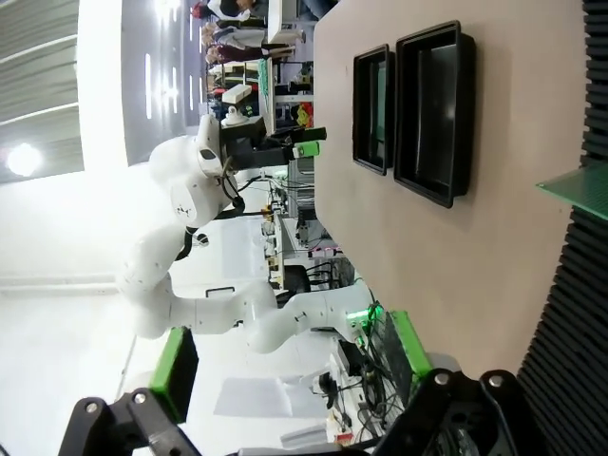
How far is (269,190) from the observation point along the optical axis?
317.0 centimetres

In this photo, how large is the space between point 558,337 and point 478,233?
0.150 m

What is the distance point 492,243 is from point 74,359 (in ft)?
14.471

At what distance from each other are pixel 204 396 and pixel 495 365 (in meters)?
3.308

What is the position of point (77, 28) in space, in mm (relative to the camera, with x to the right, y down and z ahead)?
(-3029, -2748, 3195)

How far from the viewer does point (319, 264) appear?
358.7 centimetres

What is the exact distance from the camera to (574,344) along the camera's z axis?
0.587 ft

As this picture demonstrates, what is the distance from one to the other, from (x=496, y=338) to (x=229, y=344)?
3838 mm

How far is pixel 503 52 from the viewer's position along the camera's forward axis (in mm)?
245

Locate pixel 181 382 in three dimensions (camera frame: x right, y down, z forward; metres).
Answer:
(-0.046, 0.054, 0.112)

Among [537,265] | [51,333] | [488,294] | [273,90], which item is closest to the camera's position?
[537,265]

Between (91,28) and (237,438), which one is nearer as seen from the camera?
(237,438)

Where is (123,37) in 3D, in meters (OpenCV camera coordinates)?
(-2.376, -2.569, 3.465)

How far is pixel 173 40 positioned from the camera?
5.900m

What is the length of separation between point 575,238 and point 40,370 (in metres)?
4.578

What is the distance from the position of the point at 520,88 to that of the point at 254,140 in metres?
0.424

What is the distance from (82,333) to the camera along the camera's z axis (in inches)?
145.11

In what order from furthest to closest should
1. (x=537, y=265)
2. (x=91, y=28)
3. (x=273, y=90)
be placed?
1. (x=91, y=28)
2. (x=273, y=90)
3. (x=537, y=265)

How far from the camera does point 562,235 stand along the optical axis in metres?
0.213

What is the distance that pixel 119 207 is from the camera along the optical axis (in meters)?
4.286

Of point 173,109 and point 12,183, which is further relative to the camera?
point 173,109

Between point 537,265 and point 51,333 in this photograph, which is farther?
point 51,333

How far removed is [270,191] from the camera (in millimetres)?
3181
